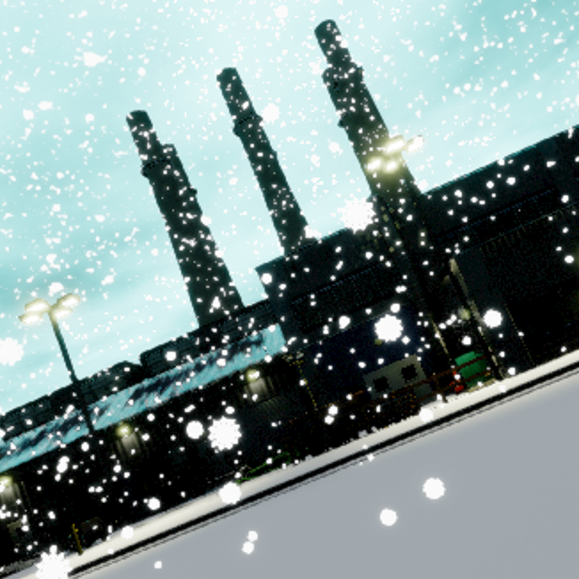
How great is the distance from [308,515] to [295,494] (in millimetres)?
4332

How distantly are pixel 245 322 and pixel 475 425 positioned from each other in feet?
94.6

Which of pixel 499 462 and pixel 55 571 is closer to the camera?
pixel 55 571

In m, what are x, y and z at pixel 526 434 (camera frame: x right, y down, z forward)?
(4.19, 2.58, 9.75)

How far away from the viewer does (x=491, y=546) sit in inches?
196

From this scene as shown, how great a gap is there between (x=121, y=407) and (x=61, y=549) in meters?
8.73

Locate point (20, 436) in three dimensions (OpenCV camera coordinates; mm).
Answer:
(-18558, 10292, 39109)

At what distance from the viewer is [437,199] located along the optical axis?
3035 cm

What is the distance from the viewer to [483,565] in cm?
458

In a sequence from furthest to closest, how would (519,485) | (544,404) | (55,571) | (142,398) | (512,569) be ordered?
(142,398) > (544,404) > (519,485) > (512,569) > (55,571)

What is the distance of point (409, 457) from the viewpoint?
42.5 ft

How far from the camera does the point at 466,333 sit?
26678 millimetres

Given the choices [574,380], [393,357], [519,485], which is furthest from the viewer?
[393,357]

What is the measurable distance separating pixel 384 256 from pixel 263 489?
54.2ft

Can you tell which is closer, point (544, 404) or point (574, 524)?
point (574, 524)

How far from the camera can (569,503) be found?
5248 mm

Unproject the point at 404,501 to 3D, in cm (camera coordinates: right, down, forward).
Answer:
(175, 325, 838)

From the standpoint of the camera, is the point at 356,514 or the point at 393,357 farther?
the point at 393,357

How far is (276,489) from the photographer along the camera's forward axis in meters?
16.7

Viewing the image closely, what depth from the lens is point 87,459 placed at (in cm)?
3814

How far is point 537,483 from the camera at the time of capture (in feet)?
21.0

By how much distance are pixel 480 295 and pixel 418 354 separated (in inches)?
336

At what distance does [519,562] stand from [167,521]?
727 inches
